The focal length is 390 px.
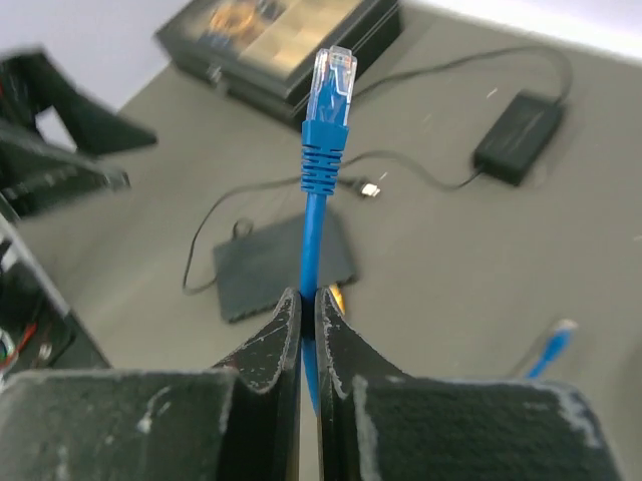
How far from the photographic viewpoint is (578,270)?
0.390m

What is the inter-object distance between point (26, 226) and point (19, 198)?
44.9 cm

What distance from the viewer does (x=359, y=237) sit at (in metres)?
0.470

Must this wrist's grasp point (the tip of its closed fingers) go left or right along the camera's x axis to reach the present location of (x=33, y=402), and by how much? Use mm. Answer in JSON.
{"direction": "left", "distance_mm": 20}

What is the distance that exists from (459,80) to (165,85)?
0.511m

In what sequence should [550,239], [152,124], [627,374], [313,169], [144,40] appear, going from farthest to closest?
[144,40] → [152,124] → [550,239] → [627,374] → [313,169]

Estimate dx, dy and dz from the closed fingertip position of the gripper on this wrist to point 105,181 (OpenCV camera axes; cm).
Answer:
(-15.2, -6.5, 13.4)

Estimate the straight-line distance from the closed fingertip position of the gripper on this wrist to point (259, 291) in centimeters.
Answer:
30.4

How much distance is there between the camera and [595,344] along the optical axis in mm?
357

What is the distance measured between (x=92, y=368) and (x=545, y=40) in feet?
2.408

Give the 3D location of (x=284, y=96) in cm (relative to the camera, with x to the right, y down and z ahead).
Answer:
(-4.7, -19.1, 50.7)

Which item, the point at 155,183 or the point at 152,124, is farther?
the point at 152,124

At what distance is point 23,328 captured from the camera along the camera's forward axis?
1.712 ft

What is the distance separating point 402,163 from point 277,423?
1.586 feet

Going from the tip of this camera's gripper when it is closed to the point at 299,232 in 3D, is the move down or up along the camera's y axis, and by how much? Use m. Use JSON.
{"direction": "up", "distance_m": 0.033}

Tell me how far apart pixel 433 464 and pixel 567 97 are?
0.576m

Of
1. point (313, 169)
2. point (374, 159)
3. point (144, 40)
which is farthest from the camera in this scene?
point (144, 40)

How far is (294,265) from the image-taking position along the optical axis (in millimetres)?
446

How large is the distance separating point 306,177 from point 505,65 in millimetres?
531

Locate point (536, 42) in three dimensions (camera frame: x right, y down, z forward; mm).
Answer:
(296, -277, 535)

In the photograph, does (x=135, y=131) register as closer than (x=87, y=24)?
Yes

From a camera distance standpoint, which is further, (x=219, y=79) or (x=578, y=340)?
(x=219, y=79)

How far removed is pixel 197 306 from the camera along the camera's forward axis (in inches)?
19.12

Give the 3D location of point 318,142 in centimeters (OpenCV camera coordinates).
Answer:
(-0.1, -3.0, 11.8)

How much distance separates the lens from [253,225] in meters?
0.519

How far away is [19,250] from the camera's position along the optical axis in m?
0.611

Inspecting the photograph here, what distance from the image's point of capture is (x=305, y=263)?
5.16 inches
